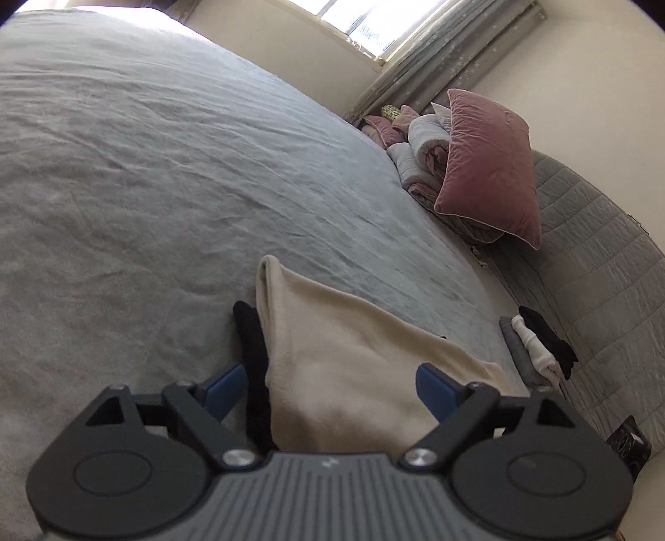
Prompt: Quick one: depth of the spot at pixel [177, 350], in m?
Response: 0.166 m

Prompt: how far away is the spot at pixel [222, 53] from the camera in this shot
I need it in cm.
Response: 92.9 cm

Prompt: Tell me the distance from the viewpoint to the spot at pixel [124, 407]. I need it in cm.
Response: 7.4 cm

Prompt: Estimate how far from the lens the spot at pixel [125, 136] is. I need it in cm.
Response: 24.8 cm

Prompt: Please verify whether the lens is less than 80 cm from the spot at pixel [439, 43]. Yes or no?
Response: no

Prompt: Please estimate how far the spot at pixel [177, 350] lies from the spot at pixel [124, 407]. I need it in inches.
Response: 3.8 in

